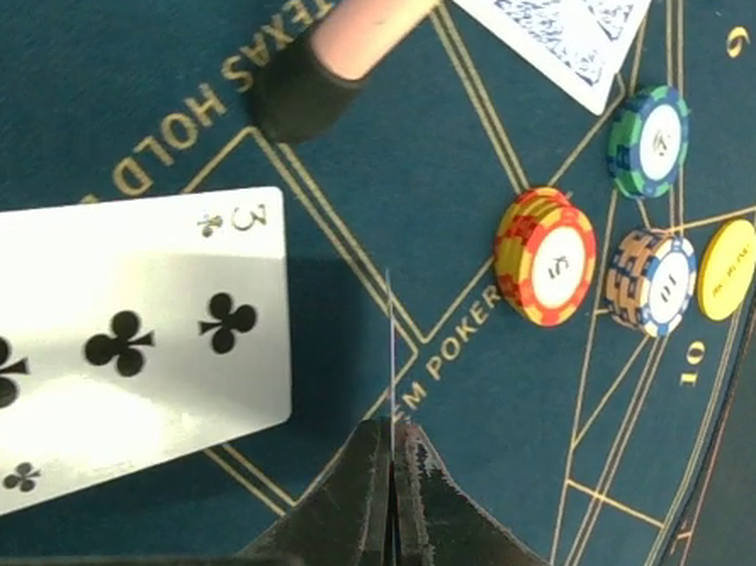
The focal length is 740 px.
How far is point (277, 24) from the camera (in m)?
0.170
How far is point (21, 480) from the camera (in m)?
0.158
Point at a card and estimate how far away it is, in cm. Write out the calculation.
Pixel: (82, 322)
Edge pixels: (63, 208), (127, 474)
Span in pixels = √((127 − 63)² + (474 − 208)²) = 274 px
True span ≈ 6.3 cm
Distance = focal length × true span / span in pixels = 740 × 6.3 / 274 = 17.0 cm
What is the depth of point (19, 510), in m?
0.160
